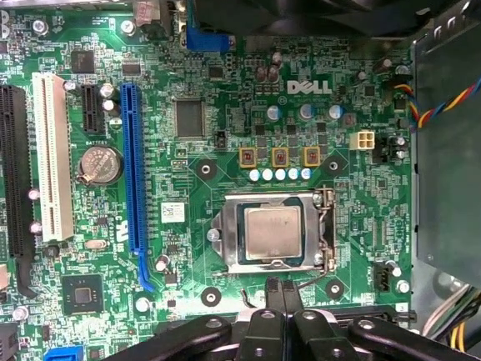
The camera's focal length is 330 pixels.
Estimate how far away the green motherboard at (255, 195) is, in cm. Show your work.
Real size ≈ 21.6 cm
Edge pixels: (34, 195), (410, 195)
Size in the image = 410 - 34 = 376 px
Depth = focal length * real size / size in the image = 330 * 21.6 / 376 = 19.0 cm
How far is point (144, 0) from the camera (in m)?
0.160
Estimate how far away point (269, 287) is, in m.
0.156
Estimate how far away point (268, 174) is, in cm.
18.8
